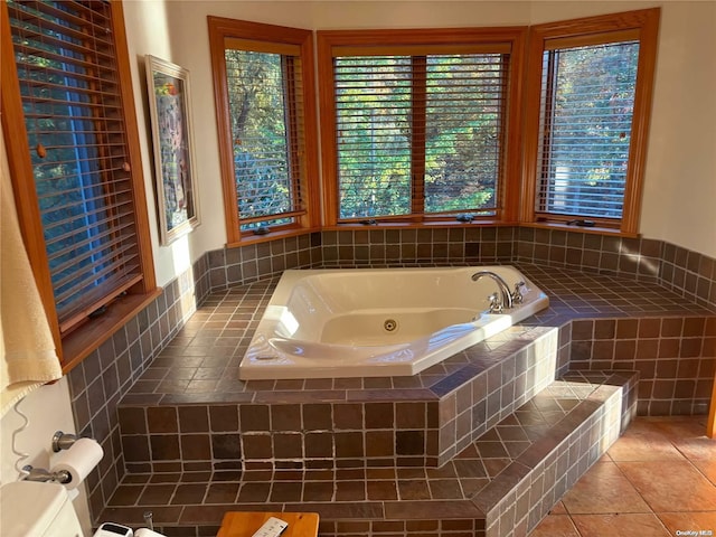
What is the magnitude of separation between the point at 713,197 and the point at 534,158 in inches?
44.7

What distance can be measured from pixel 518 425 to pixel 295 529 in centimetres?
108

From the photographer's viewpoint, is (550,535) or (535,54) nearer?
(550,535)

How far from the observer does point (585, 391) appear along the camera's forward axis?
2.63 m

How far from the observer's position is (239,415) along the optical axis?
2035 millimetres

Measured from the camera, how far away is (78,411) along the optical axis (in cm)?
176

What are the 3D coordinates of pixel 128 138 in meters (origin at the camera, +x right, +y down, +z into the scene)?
(-0.91, -0.51, 2.18)

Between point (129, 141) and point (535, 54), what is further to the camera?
point (535, 54)

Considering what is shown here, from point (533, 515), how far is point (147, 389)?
156 cm

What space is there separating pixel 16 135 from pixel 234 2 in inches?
79.7

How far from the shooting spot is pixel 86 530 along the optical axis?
177cm

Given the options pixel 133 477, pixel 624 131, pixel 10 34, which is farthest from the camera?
pixel 624 131

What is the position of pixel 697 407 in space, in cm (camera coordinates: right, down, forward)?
(179, 73, 291)

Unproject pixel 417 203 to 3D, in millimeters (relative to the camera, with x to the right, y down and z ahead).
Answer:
(419, -458, 3861)

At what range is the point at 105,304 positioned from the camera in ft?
6.87

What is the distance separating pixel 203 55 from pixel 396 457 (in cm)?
234

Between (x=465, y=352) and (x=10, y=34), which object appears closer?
(x=10, y=34)

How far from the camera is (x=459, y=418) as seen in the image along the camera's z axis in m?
2.13

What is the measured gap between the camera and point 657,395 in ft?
9.52

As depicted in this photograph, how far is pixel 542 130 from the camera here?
364 cm

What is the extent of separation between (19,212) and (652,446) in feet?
9.14

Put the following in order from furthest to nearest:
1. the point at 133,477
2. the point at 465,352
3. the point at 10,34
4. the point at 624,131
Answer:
the point at 624,131 → the point at 465,352 → the point at 133,477 → the point at 10,34

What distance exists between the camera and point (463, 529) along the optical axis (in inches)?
71.7
